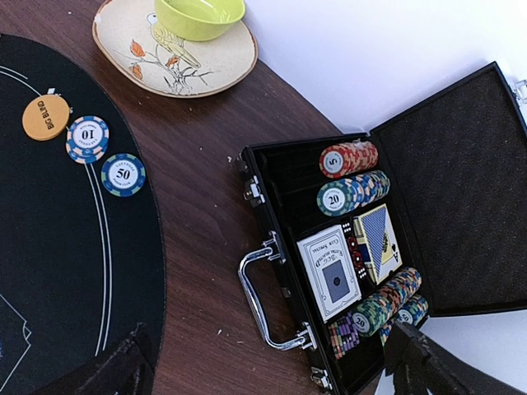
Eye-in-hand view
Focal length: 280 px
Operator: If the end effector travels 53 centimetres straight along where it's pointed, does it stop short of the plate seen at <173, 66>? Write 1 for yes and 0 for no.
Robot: 0
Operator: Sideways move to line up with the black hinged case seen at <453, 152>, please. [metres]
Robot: 0.230 metres to the right
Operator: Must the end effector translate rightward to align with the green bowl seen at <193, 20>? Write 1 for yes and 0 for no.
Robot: 0
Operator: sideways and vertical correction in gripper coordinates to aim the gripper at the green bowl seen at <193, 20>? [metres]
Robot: 0.079 metres to the left, 0.155 metres up
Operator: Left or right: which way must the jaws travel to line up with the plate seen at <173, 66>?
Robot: Left
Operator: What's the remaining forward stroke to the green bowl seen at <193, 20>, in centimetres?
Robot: 23.1 centimetres
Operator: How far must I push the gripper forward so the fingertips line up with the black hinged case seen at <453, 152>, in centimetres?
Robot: 22.9 centimetres
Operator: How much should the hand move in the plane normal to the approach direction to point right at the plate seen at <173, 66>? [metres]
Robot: 0.107 metres to the left, 0.108 metres up
